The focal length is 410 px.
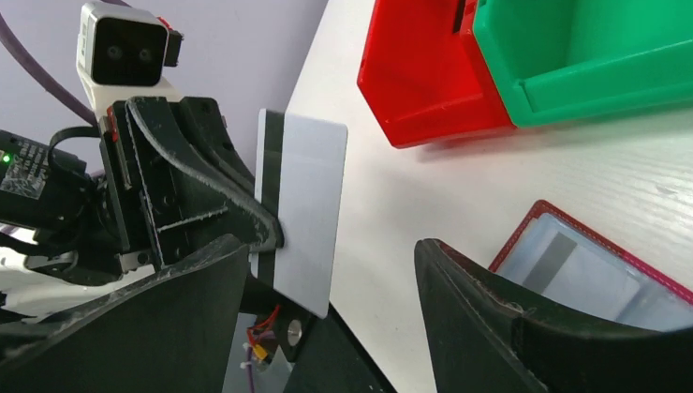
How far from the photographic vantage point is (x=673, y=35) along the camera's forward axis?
0.215 m

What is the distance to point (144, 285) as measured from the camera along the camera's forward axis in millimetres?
90

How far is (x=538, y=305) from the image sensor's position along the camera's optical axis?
0.084 metres

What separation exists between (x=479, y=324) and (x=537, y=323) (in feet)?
0.059

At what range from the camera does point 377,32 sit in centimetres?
33.3

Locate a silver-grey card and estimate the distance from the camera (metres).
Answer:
(302, 208), 0.180 metres

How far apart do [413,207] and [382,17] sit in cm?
16.2

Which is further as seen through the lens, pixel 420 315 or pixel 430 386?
pixel 420 315

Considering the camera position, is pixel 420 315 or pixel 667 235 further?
pixel 420 315

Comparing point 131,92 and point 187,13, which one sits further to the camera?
point 187,13

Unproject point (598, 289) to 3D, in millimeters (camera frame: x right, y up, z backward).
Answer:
(128, -47, -207)

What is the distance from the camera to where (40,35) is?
55.3 cm

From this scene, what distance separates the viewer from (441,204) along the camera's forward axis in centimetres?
32.6

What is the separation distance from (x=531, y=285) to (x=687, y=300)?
7.1 centimetres

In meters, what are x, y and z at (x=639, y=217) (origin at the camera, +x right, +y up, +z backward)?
(0.149, -0.010, -0.207)

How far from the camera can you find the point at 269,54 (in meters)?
0.695

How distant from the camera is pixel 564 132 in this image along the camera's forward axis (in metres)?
0.254

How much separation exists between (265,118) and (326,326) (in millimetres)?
285
